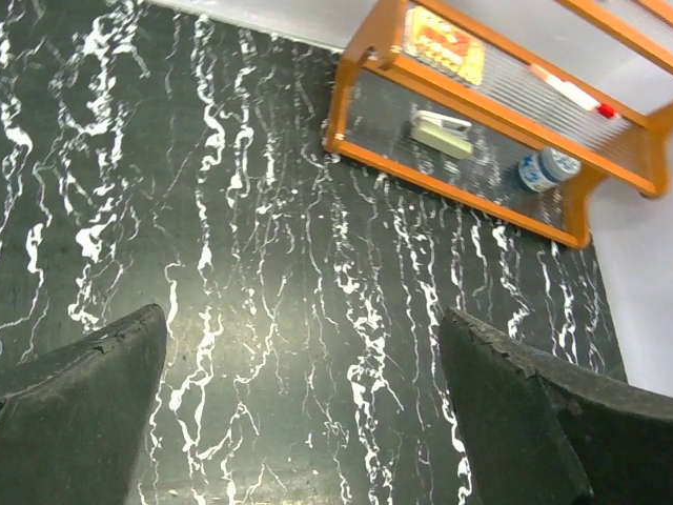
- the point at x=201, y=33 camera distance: 618 mm.
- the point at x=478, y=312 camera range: 694 mm.
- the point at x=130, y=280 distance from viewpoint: 483 mm.
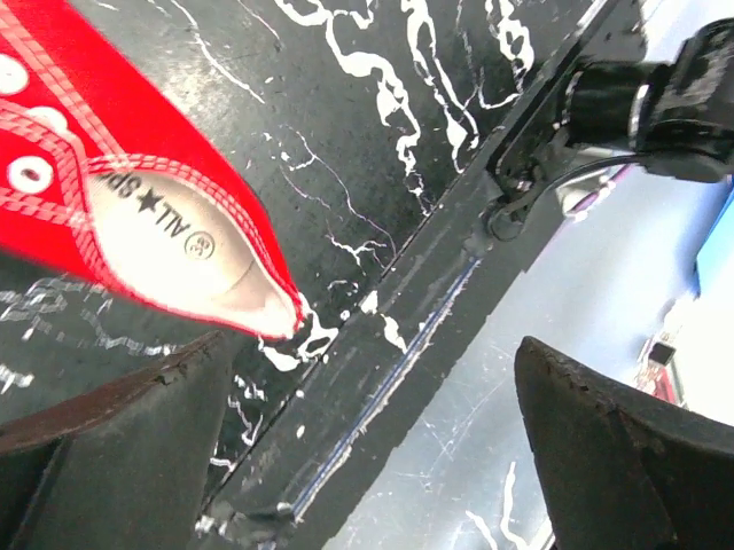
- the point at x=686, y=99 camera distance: 284 mm.
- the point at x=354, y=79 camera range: 262 mm.
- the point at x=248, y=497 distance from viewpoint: 307 mm.
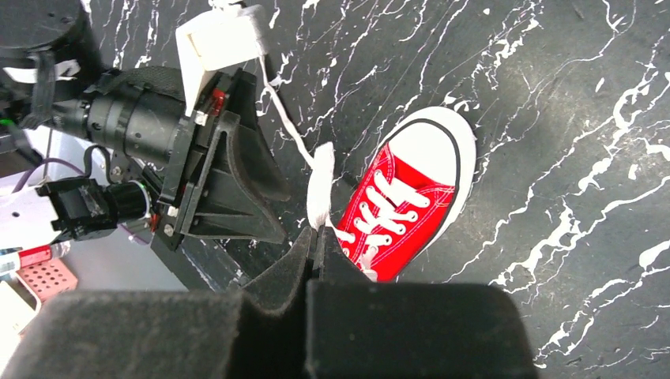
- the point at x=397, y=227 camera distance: 299 mm.
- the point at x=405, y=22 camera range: 309 mm.
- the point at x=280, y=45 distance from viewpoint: 379 mm.
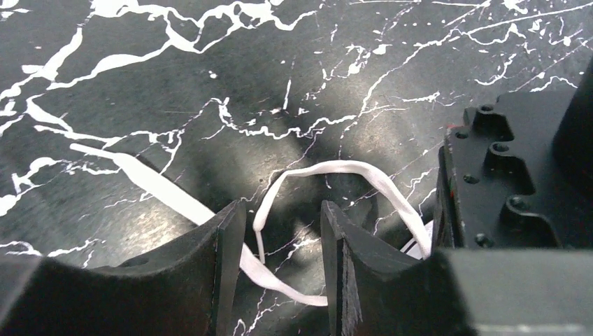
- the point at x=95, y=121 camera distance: 149 mm.
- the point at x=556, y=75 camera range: 219 mm.
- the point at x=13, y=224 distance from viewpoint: 141 mm.
